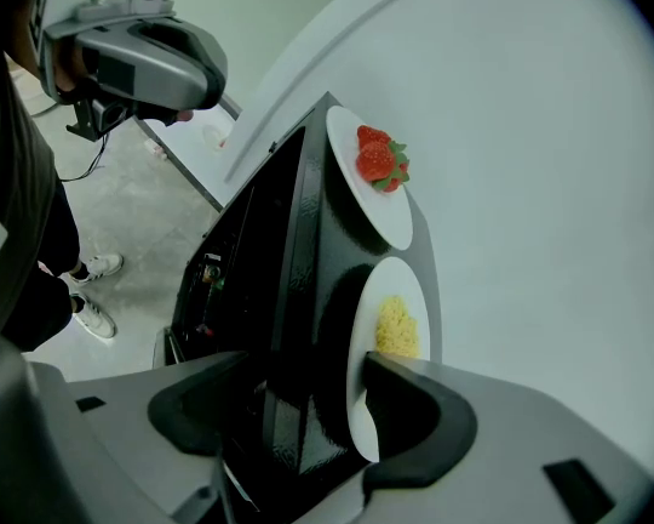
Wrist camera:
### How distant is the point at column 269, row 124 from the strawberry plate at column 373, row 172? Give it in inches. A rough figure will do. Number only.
27

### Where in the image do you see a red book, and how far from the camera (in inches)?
not in the image

